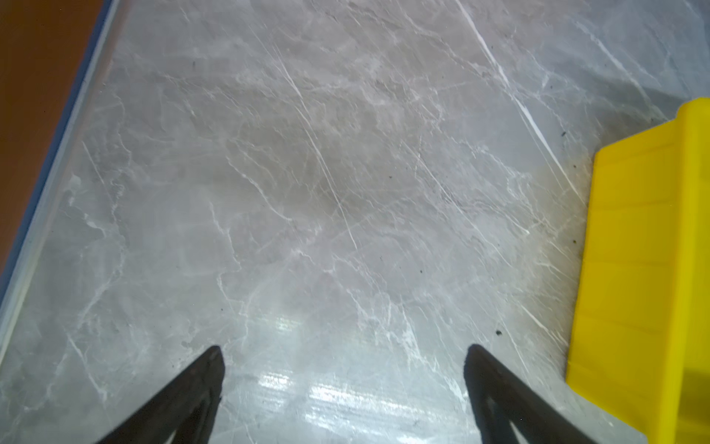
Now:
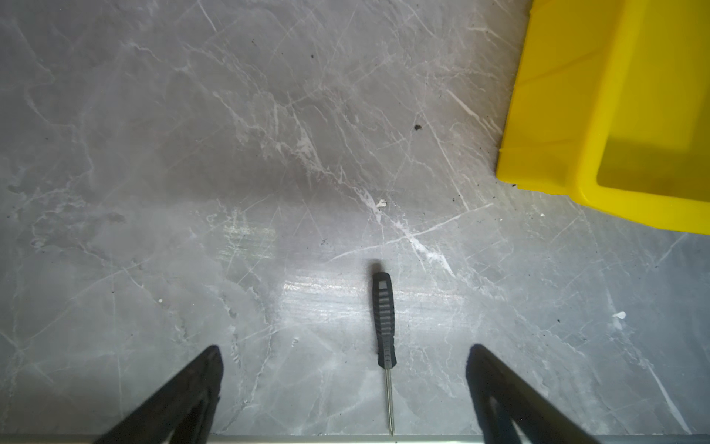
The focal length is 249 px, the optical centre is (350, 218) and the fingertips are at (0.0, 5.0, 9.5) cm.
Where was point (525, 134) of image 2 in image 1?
[594, 360]
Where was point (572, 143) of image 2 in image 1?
[649, 401]
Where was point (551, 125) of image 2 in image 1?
[622, 371]
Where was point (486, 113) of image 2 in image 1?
[554, 327]
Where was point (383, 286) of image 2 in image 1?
out of view
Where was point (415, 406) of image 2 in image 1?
out of view
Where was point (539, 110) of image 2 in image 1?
[607, 349]
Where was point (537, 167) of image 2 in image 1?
[611, 399]
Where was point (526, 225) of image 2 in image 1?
[597, 433]
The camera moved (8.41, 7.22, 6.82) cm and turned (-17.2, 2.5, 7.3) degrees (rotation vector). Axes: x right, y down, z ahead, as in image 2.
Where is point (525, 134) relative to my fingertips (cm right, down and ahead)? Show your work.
Same point in image 1: (594, 360)
Lens distortion: small, but non-square pixels can throw off triangulation
Depth ≈ 16.8 cm
Right of the camera ≈ 11.9 cm
Down from the camera ≈ -5.4 cm
Offset = (right, down, depth) − fingertips = (11.9, -5.4, 16.8) − (0.0, 5.0, 9.5) = (11.9, -10.4, 7.3) cm
Would closing now pinch that exact spot? no
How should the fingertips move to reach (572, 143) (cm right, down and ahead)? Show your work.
Same point in image 1: (649, 401)
Lens distortion: small, but non-square pixels can throw off triangulation
Depth ≈ 13.0 cm
Right of the camera ≈ 11.7 cm
Down from the camera ≈ -3.7 cm
Offset = (right, down, depth) − fingertips = (11.7, -3.7, 13.0) − (0.0, 5.0, 9.5) = (11.7, -8.7, 3.5) cm
Would closing now pinch that exact spot? no
